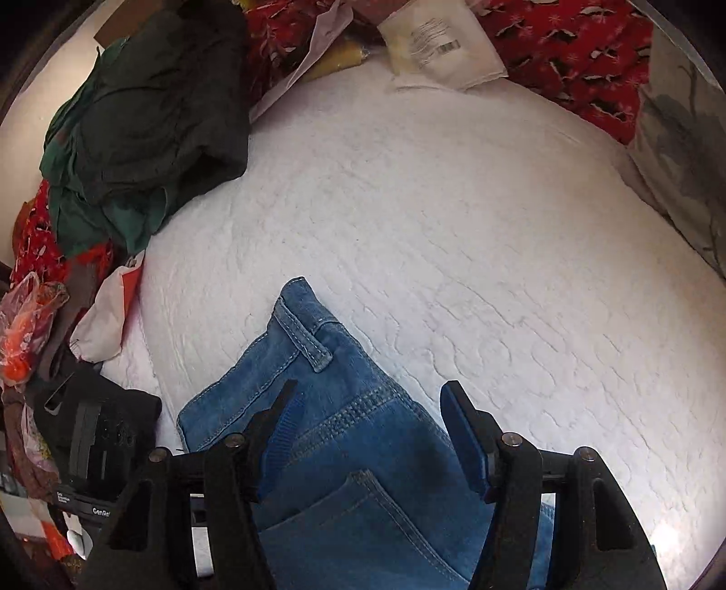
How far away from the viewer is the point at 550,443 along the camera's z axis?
4.93 inches

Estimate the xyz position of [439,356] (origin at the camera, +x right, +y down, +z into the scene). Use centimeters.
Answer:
(4.1, 2.7, 16.2)

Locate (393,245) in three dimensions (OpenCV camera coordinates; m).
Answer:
(0.016, -0.047, 0.196)

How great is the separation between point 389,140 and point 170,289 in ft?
0.996

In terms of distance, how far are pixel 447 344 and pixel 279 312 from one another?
10.7 cm

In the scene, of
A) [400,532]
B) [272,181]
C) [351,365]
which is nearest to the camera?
[400,532]

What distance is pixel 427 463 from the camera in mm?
112

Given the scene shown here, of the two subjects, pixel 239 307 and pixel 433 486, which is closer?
pixel 433 486

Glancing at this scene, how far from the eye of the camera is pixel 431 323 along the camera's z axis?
0.170 meters

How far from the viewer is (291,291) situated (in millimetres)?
173

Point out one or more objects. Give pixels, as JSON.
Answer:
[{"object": "white packet", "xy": [439, 46]}]

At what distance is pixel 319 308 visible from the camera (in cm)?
16.5

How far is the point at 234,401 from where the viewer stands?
171 millimetres

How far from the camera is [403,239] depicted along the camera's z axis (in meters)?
0.195

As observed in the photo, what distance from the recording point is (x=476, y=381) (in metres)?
0.151

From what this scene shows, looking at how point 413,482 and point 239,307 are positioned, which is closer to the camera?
point 413,482

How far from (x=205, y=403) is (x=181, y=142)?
0.317 meters

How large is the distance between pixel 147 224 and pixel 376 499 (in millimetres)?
490
